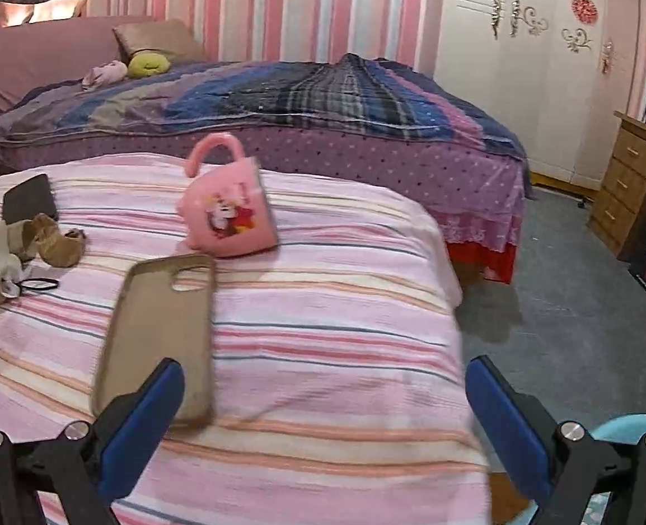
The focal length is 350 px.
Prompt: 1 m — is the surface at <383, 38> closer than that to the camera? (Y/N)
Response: N

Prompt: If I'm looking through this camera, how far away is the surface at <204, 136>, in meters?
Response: 0.790 m

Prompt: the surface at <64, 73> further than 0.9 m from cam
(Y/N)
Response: Y

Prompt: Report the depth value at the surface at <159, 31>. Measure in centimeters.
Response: 198.3 cm

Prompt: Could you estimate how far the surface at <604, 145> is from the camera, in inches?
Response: 70.0 in

